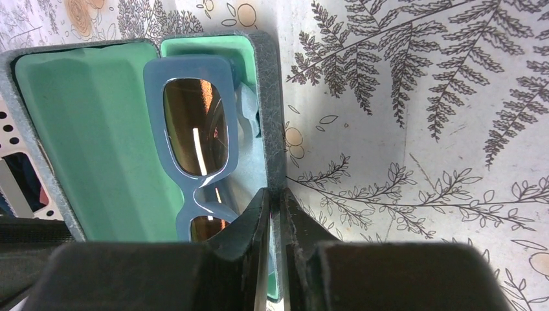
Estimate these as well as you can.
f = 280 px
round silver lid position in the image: not found
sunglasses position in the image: [194, 133]
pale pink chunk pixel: no pale pink chunk in this image
